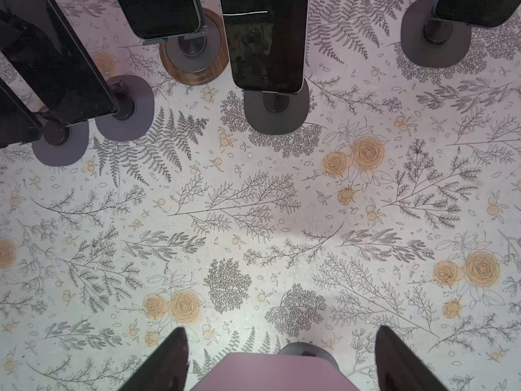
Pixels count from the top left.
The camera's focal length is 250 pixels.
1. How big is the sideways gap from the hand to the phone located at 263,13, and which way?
Probably 1.2 cm to the left.
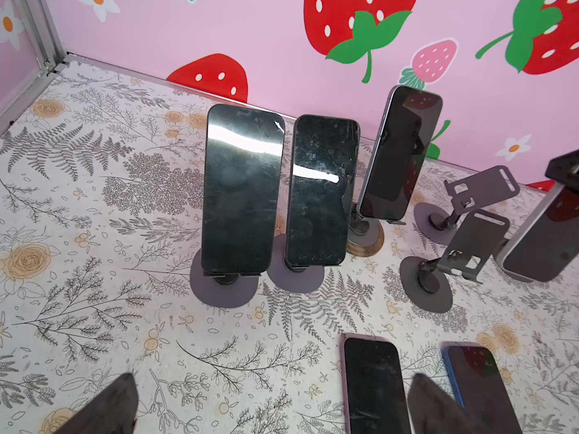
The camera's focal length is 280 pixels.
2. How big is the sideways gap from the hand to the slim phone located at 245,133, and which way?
Probably 2.2 cm to the left.
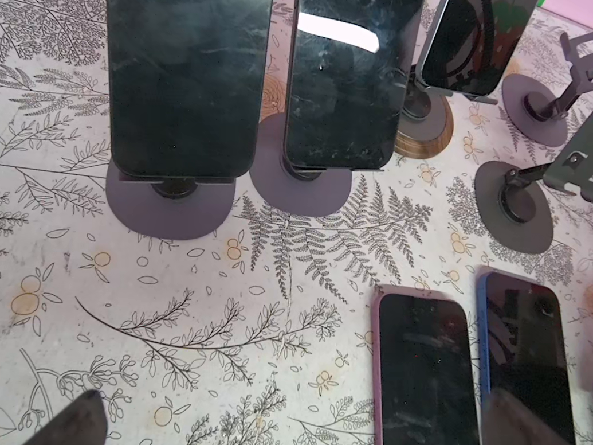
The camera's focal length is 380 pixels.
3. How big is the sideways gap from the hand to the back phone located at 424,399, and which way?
Probably 8.5 cm to the right.
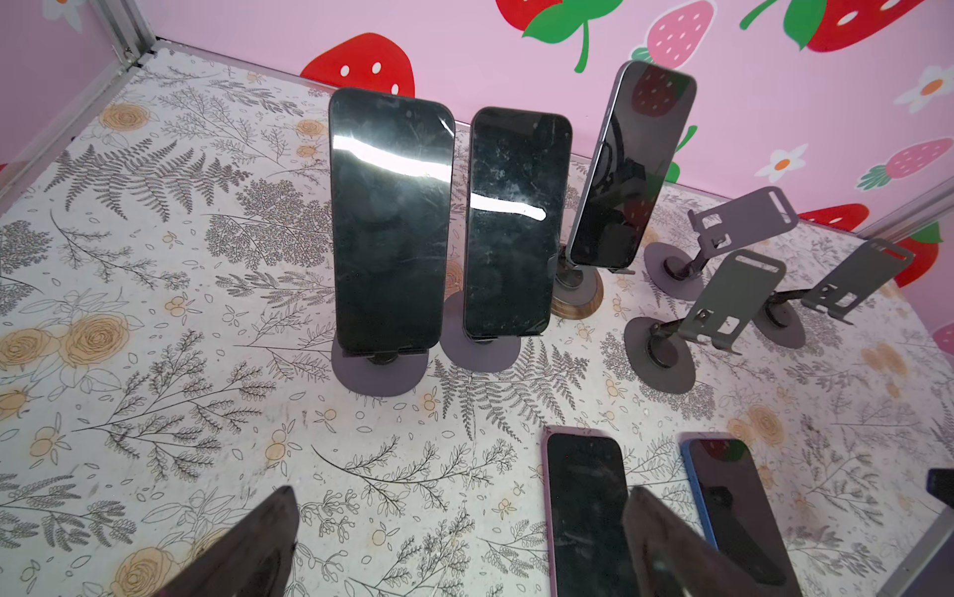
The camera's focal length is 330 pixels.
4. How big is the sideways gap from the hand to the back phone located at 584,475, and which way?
Probably 10.2 cm to the right.
